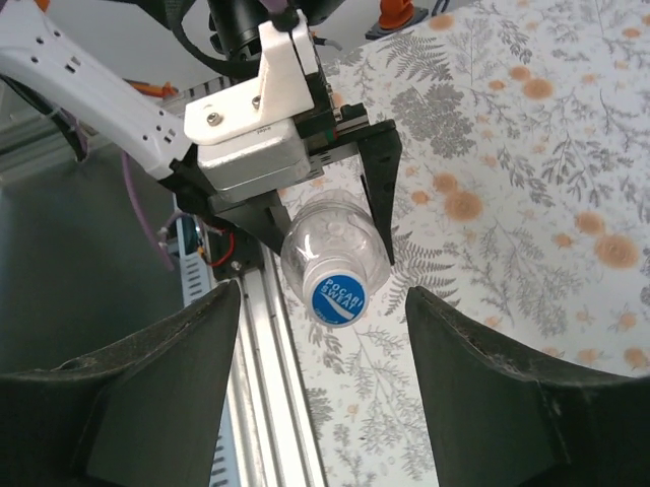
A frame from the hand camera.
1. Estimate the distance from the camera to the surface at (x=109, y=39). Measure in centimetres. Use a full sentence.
The image puts the surface at (x=109, y=39) at a depth of 63.6 centimeters.
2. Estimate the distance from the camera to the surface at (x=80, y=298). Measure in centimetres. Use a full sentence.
The image puts the surface at (x=80, y=298) at a depth of 58.3 centimeters.
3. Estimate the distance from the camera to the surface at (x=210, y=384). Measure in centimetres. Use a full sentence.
The image puts the surface at (x=210, y=384) at a depth of 11.2 centimeters.
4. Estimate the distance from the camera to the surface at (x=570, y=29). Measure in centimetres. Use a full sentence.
The image puts the surface at (x=570, y=29) at a depth of 60.2 centimeters.
